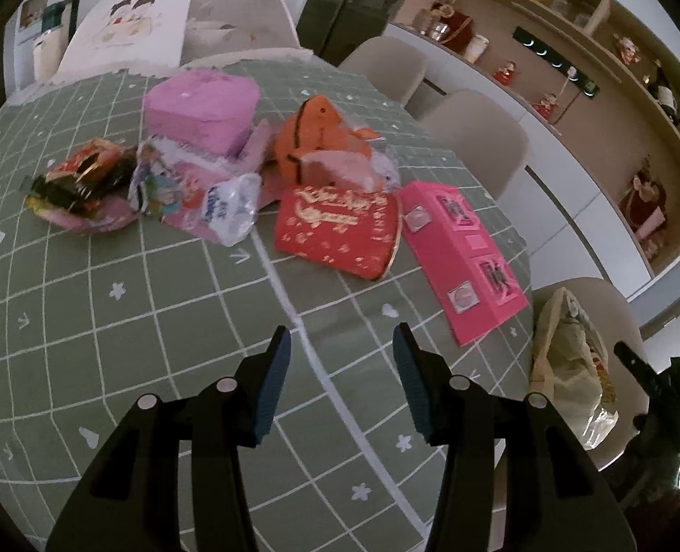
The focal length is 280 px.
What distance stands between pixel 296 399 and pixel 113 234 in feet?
0.617

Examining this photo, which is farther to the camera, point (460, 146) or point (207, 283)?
point (460, 146)

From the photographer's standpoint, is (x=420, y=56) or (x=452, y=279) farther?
(x=420, y=56)

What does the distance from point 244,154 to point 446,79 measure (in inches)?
44.91

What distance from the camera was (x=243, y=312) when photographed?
17.8 cm

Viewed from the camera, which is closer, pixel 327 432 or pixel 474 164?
pixel 327 432

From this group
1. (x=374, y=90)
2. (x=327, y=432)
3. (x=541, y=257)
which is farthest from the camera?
(x=541, y=257)

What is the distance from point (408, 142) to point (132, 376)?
480 mm

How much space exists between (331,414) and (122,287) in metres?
0.168

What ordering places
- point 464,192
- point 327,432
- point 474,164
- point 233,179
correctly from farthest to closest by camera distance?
point 474,164
point 464,192
point 233,179
point 327,432

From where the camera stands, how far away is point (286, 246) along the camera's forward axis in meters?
0.193

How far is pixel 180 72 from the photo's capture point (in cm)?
31.0

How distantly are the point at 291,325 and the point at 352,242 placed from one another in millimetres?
70

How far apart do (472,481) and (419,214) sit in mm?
258

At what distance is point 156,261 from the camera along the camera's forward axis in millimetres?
169

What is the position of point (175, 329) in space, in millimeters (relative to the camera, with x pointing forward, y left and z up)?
(152, 106, -35)

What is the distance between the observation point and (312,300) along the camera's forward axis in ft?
0.664

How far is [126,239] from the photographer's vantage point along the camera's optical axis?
0.540 feet

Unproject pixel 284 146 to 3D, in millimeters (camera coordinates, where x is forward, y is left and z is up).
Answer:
(216, 48, 111)

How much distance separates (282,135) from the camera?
22.5cm

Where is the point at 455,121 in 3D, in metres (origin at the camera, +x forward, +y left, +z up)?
(0.783, -0.401, 0.533)

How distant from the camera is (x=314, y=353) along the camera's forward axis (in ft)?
0.596

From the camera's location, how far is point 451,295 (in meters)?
0.243
